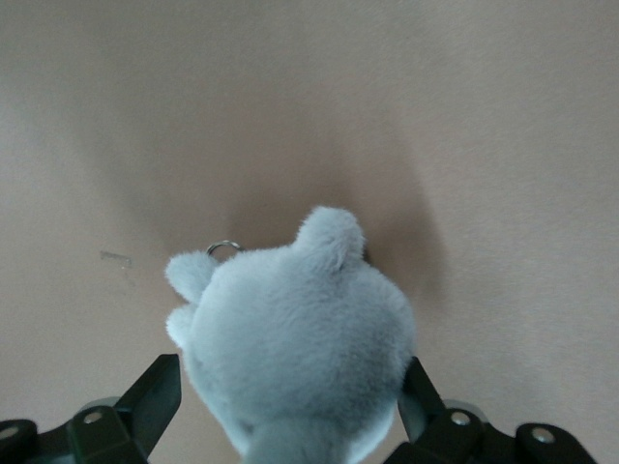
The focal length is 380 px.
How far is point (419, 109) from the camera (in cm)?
14.9
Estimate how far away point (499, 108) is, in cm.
14.3
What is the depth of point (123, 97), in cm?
17.7
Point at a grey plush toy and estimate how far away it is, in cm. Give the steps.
Location: (299, 329)
Endpoints: (193, 384), (411, 310)
Span in pixels = √((411 - 193)² + (384 - 310)²) = 230 px
Actual span ≈ 8.1 cm
Distance = focal length × actual span / span in pixels = 380 × 8.1 / 230 = 13.4 cm
